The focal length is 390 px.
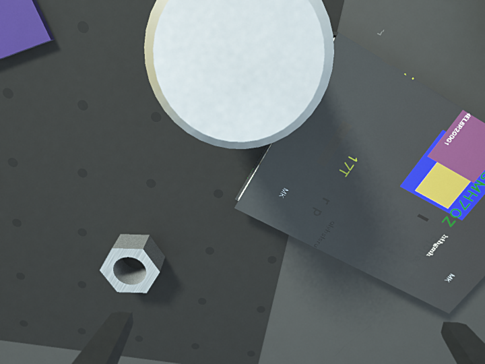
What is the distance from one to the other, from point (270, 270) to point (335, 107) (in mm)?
139

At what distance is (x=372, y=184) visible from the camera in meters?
0.264

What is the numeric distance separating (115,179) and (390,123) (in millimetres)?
193

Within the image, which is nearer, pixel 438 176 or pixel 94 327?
pixel 438 176

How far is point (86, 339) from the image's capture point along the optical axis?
0.340m

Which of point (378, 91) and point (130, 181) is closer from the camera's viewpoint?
point (378, 91)

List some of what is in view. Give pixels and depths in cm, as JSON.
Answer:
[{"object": "book", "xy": [381, 180], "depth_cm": 26.2}, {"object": "nut", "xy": [129, 274], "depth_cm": 30.2}, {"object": "can", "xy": [239, 66], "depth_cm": 13.3}]

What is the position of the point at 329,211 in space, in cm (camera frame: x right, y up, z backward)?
(6.0, -2.0, -27.2)

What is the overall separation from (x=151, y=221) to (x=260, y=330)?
0.134 meters

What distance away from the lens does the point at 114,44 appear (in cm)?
24.7

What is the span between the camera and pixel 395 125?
9.77 inches

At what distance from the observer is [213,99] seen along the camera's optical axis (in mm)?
137

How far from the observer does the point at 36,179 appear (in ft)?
0.927

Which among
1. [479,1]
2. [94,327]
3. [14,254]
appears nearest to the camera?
[479,1]

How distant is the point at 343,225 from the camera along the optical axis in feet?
0.905

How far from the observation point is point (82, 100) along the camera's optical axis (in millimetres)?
260

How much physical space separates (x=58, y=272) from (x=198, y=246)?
11.7 centimetres

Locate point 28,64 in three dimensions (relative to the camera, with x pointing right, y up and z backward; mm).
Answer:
(-138, 76, -252)
